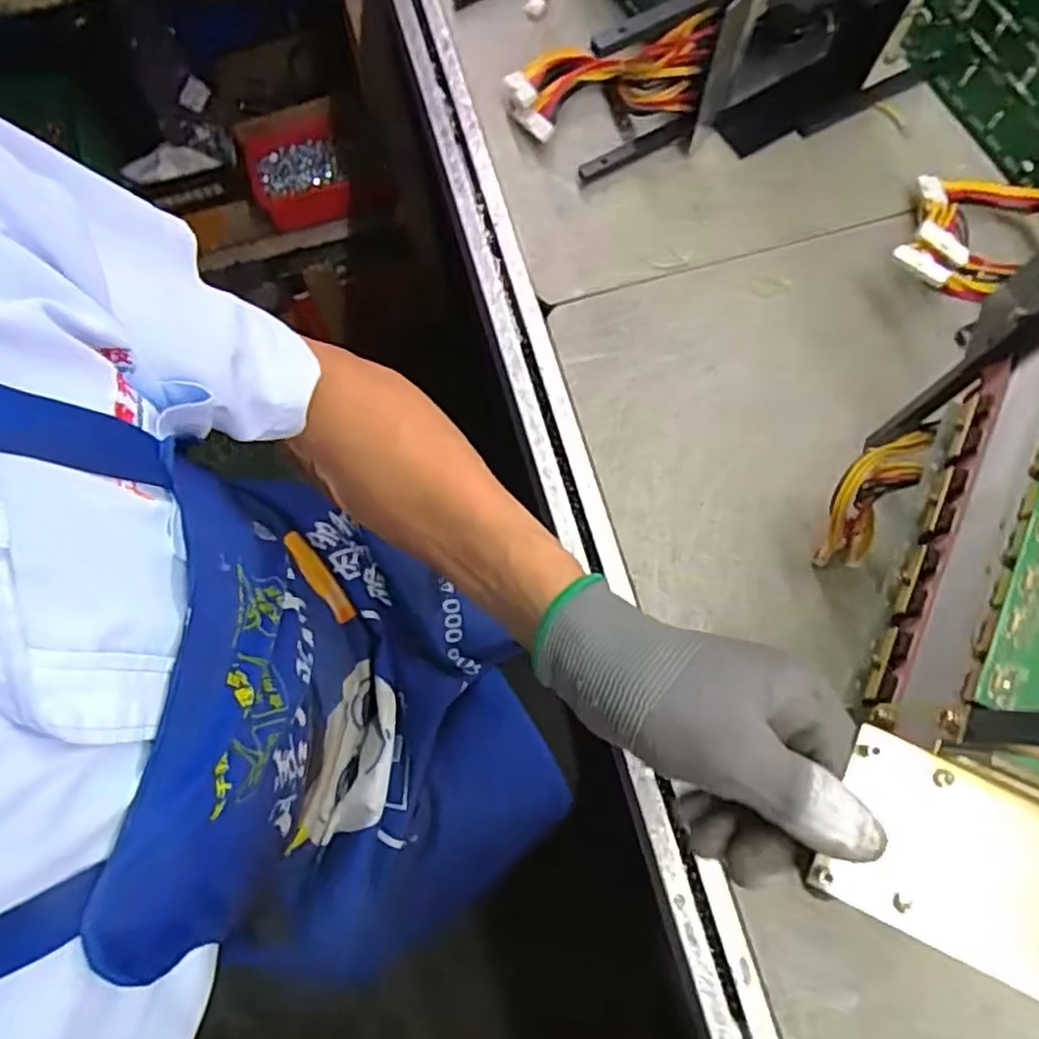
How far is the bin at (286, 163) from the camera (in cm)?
99.7
